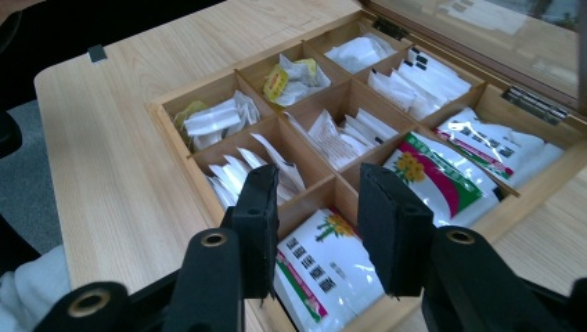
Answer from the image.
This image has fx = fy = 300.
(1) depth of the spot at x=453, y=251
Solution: about 6.2 cm
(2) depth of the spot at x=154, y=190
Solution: about 28.0 cm
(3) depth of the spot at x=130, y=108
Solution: about 35.8 cm
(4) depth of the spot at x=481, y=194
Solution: about 16.5 cm
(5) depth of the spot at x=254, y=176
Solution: about 9.1 cm
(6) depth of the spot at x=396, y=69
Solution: about 25.8 cm
